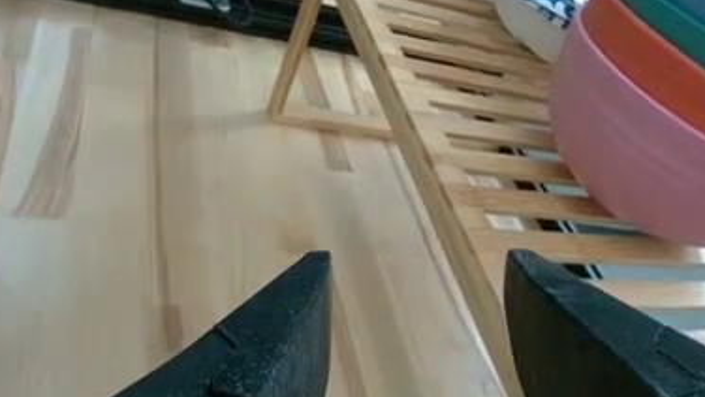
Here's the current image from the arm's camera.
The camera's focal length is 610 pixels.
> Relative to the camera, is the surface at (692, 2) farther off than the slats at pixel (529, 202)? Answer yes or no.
no
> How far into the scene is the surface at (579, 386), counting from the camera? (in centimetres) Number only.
8
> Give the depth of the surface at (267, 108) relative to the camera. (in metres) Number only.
0.57
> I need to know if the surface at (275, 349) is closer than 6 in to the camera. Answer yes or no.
yes
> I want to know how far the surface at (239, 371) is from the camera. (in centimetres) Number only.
6
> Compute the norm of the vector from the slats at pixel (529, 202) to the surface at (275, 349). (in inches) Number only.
9
